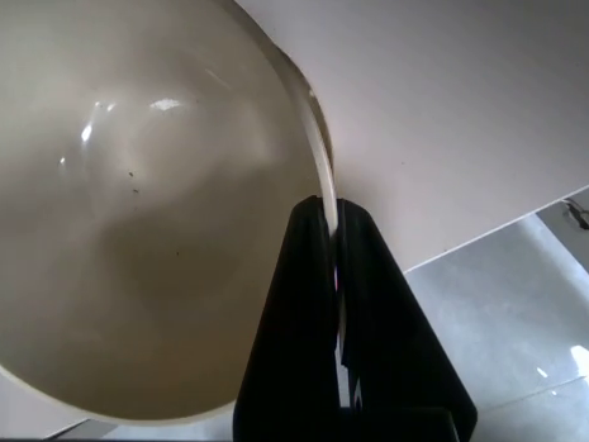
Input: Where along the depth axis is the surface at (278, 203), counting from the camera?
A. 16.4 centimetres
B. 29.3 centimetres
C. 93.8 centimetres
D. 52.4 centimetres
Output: A
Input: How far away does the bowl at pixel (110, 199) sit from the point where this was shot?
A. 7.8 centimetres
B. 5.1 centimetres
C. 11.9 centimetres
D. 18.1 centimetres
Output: D
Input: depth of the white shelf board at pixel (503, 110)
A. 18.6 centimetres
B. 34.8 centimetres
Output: A
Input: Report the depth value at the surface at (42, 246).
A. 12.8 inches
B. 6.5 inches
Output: B
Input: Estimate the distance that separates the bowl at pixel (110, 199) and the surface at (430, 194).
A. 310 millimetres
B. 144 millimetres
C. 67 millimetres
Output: B
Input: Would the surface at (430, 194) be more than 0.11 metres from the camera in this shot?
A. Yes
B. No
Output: A
